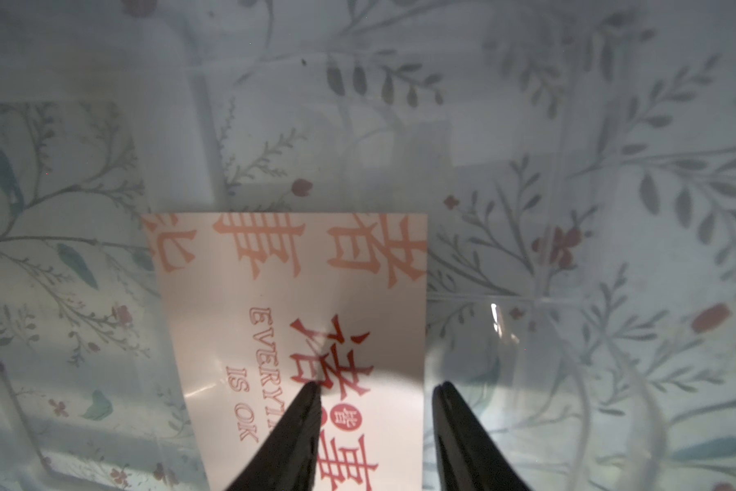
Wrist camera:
Query: From the fingertips, how far forward (along the gripper axis) is the pink postcard at <292, 293> in centimetres?
Result: Approx. 1.5 centimetres
Query: In this wrist-cam shot, is the pink postcard at <292, 293> right of the fingers?
Result: No
Query: How far above or below the gripper's pointing line does the pink postcard at <292, 293> sit in the in-hand camera in centimetres?
Result: 3.0 centimetres up
